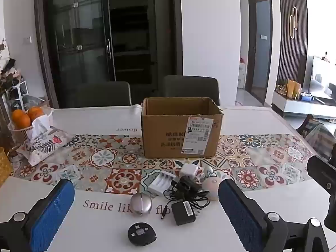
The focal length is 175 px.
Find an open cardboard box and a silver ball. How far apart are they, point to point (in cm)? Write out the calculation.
Open cardboard box: pixel (181, 128), depth: about 48.2 cm
Silver ball: pixel (142, 203), depth: about 37.9 cm
Gap in the image plane: about 20.5 cm
Depth gap = 48.2 - 37.9 = 10.3 cm
Distance = sqrt(gap in the image plane^2 + depth gap^2) = sqrt(20.5^2 + 10.3^2) = 22.9 cm
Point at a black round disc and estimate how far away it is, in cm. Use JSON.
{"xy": [142, 234], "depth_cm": 31.1}
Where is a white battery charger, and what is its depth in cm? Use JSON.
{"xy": [161, 182], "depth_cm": 45.8}
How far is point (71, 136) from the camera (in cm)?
66.9
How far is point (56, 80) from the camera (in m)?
1.871
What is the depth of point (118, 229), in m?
0.348
